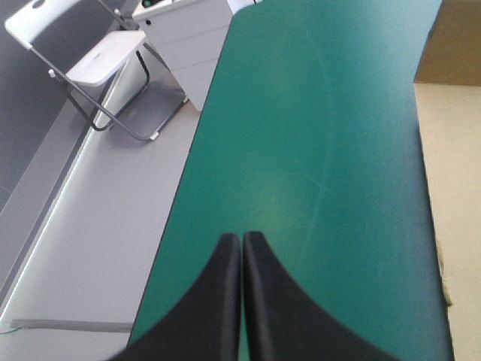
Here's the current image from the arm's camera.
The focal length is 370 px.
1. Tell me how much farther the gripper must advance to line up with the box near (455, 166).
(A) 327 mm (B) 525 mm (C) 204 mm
(C) 204 mm
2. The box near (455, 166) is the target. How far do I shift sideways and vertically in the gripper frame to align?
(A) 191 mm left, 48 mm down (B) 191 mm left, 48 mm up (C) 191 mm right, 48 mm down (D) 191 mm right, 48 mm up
(C) 191 mm right, 48 mm down
